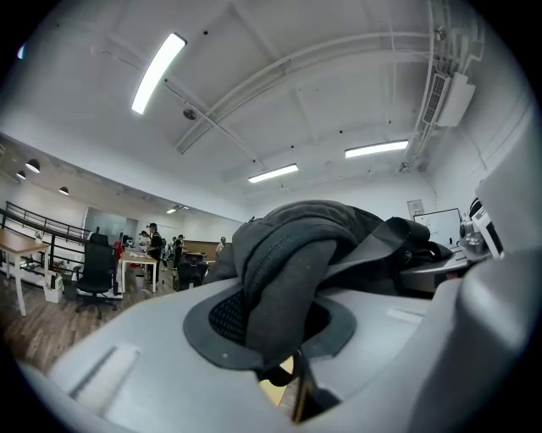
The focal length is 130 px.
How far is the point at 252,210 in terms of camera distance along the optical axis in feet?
15.993

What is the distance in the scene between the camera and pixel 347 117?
6.077 feet

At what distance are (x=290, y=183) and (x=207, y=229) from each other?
4409mm

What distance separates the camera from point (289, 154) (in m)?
2.978

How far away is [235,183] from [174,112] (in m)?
2.795

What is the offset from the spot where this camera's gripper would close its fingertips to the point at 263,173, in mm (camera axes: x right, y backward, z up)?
(-109, -2742, 1003)

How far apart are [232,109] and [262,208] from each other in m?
3.332

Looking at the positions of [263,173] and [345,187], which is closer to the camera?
[263,173]

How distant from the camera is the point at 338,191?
11.670 feet

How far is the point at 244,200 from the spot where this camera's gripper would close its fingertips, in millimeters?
4913

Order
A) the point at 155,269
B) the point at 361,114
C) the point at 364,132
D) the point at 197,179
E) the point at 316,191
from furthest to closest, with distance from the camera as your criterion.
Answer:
the point at 316,191 → the point at 197,179 → the point at 155,269 → the point at 364,132 → the point at 361,114

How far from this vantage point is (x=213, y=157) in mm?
3200

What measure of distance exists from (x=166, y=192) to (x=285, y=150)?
2.974 m

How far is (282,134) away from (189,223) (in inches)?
227.78

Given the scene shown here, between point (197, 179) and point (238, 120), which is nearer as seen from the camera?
point (238, 120)

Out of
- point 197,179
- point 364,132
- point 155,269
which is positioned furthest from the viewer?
point 197,179

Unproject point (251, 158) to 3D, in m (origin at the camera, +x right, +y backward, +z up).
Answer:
(-0.456, -3.227, 1.509)

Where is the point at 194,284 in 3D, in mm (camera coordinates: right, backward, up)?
(-1296, -1901, -1229)

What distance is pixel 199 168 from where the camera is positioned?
327.6 centimetres

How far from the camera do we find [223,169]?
3.705m

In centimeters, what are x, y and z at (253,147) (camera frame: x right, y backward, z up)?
(-35.1, -286.8, 163.5)

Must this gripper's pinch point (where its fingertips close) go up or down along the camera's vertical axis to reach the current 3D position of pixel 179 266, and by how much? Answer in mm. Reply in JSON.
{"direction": "down", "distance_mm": 794}

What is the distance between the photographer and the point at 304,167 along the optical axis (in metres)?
3.337

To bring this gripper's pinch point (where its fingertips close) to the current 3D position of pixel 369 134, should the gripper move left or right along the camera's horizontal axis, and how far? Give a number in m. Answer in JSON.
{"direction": "right", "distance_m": 2.151}

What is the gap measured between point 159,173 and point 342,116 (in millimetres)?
3996

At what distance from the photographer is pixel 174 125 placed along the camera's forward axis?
210.9 centimetres
